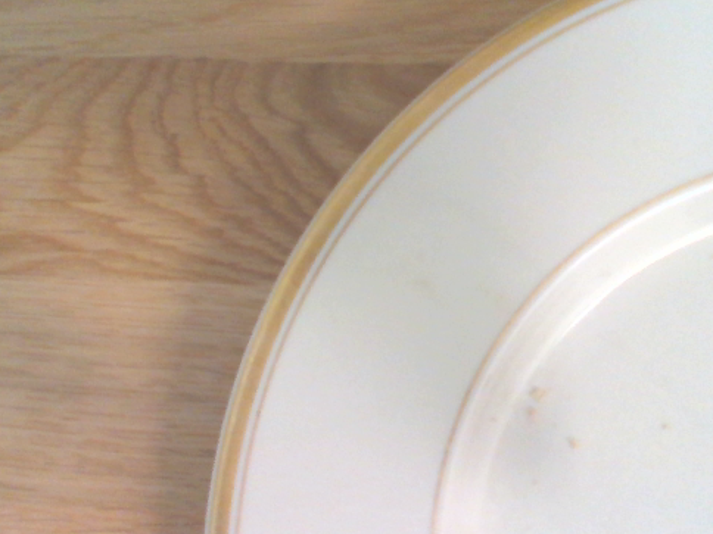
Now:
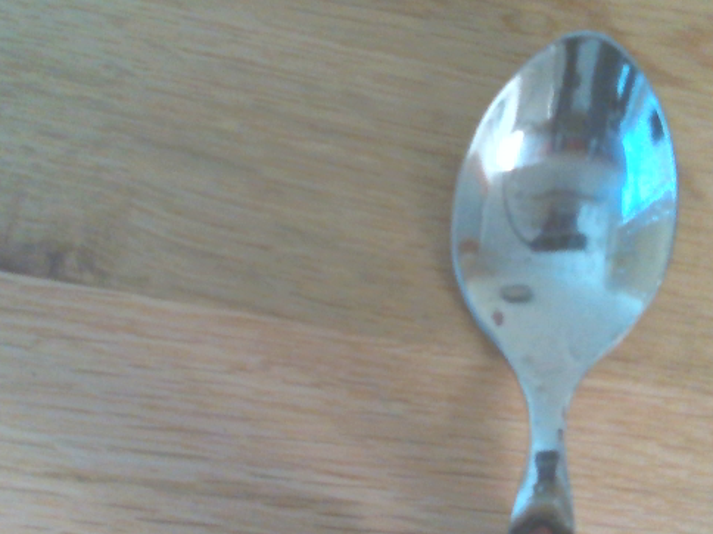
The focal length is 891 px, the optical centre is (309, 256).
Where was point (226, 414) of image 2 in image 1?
out of view
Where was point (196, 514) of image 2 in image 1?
out of view
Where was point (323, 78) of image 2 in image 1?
out of view
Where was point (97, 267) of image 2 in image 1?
out of view
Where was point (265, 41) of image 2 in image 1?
out of view
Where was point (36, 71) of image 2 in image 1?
out of view
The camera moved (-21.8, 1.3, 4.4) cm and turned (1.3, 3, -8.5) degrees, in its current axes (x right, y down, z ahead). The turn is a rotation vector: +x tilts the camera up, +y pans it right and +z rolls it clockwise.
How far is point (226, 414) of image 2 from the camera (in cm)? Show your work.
Same point in image 1: out of view, so can't triangulate
Estimated depth ~ 15.0 cm
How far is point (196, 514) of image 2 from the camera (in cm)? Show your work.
Same point in image 1: out of view, so can't triangulate
Estimated depth ~ 14.9 cm
